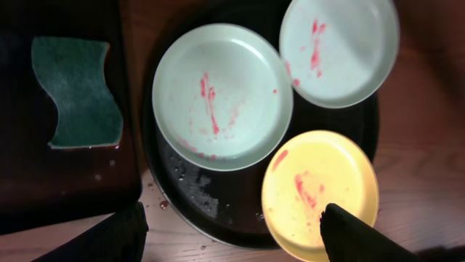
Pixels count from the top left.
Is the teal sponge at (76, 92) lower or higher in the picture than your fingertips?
The teal sponge at (76, 92) is higher in the picture.
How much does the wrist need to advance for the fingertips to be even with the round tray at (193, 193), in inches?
6.8in forward.
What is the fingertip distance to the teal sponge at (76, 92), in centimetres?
I'd put it at 23.5cm.
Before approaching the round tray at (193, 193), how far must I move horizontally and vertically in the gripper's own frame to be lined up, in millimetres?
It's 53mm left and 138mm down in the gripper's frame.
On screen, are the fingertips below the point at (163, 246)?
No.
